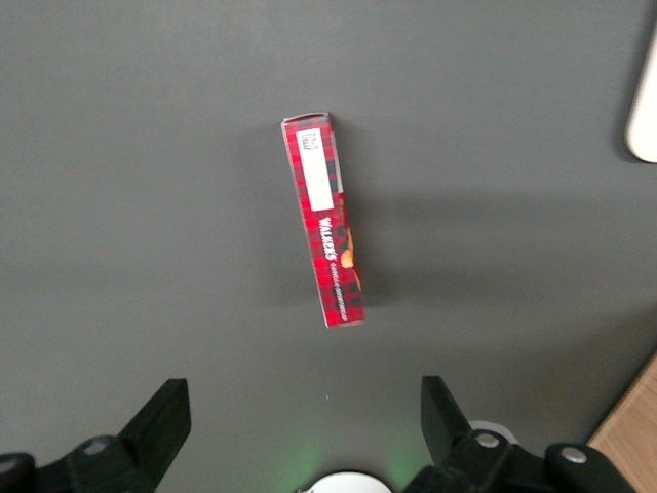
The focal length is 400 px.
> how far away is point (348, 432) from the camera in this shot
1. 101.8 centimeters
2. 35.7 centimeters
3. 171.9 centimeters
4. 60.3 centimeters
4. 60.3 centimeters
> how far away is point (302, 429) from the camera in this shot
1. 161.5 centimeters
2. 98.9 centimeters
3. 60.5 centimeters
3. 60.5 centimeters
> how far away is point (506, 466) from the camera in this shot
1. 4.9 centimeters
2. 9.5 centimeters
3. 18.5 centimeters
2. 9.5 centimeters
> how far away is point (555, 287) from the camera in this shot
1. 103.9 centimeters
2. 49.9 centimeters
2. 49.9 centimeters
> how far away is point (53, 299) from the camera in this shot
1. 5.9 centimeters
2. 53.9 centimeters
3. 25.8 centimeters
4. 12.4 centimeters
2. 53.9 centimeters
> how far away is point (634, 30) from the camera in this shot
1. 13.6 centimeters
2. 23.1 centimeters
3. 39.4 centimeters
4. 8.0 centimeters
3. 39.4 centimeters
